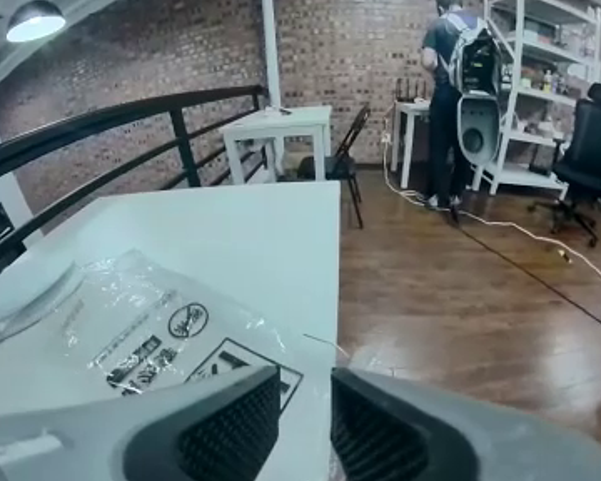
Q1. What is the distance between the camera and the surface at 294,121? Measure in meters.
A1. 1.26

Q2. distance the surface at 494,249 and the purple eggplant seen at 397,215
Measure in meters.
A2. can't see any purple eggplant

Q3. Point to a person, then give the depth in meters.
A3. 451,96, 1.41 m

